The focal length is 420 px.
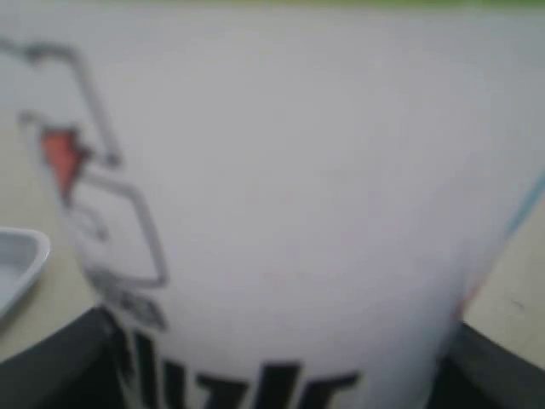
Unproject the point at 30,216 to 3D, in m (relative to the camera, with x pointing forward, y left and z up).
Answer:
(0.275, 0.157, -0.020)

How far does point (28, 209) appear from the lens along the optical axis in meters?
0.28

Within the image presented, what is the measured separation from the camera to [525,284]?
0.17m

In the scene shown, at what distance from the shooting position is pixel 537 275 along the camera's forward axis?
0.567 ft

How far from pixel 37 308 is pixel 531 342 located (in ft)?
0.71

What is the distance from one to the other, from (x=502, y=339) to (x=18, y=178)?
33.2 cm

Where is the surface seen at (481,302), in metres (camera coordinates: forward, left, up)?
(0.167, -0.083, -0.046)

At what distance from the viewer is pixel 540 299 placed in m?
0.16

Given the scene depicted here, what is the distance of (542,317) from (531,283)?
16 millimetres

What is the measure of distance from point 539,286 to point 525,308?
0.01 metres

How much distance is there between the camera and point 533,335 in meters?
0.15

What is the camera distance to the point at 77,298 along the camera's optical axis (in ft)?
0.69

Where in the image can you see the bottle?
[280, 213]

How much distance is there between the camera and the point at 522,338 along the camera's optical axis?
0.15 metres

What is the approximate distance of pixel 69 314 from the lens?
20.2 centimetres
